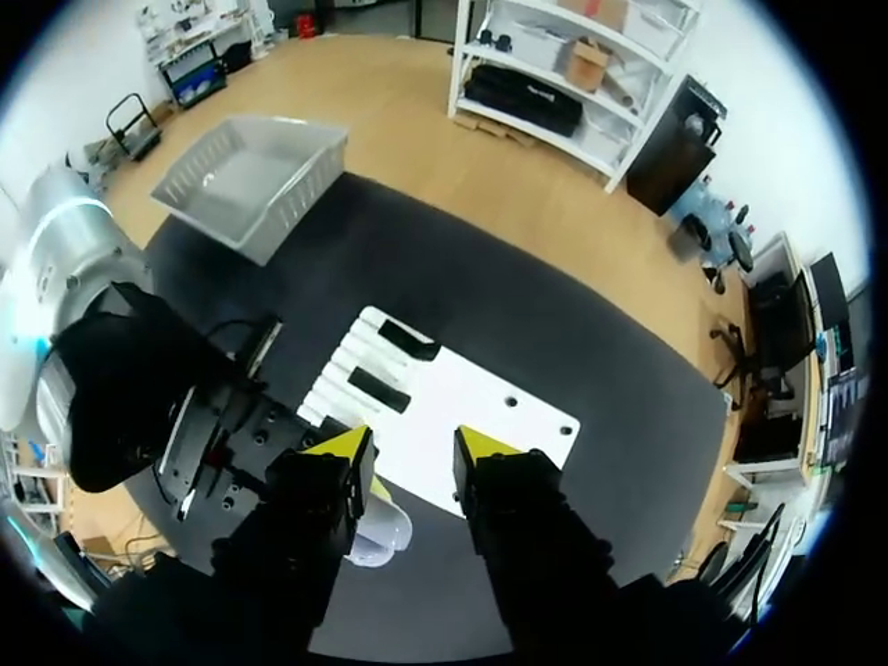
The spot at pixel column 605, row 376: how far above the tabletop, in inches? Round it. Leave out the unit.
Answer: 0
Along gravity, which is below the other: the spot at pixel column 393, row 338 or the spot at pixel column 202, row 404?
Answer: spot at pixel column 393, row 338
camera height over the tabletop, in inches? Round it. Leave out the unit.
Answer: 13
